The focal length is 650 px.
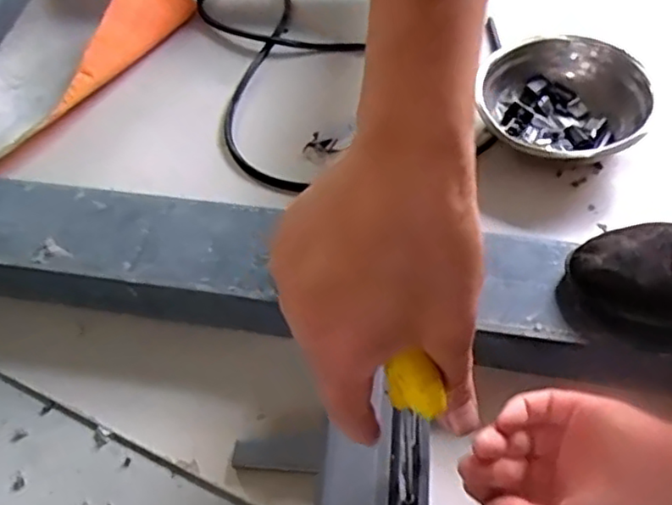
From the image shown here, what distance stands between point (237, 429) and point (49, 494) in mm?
151

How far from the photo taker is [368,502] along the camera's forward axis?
35.2 cm

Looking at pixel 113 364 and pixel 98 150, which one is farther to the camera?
pixel 98 150

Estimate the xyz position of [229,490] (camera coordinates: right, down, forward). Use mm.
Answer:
(-82, 182, 499)

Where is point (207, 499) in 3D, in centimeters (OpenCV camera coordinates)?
(-9.8, 18.8, 49.7)

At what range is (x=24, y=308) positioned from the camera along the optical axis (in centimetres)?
60.5

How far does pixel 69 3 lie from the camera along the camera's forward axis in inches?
35.22

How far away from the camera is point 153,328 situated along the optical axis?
589mm

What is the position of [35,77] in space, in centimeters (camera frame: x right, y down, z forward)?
(-38.8, -22.5, 83.6)

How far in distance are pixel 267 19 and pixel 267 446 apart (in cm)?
60.1

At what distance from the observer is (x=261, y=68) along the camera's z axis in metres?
0.820

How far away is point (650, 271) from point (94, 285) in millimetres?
454

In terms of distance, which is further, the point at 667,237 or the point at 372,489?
the point at 667,237

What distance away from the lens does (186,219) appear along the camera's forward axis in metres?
0.595

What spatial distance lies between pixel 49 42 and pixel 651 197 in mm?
776

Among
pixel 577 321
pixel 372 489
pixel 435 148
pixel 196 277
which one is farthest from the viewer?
pixel 196 277

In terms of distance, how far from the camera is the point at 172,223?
59.3cm

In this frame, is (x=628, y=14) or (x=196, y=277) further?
(x=628, y=14)

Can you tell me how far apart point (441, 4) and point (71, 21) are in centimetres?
83.3

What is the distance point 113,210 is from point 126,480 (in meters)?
0.243

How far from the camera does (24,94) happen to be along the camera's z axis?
0.817 m

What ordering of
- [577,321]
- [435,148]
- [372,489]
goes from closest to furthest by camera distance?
[435,148], [372,489], [577,321]

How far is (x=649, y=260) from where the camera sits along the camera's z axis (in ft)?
1.580
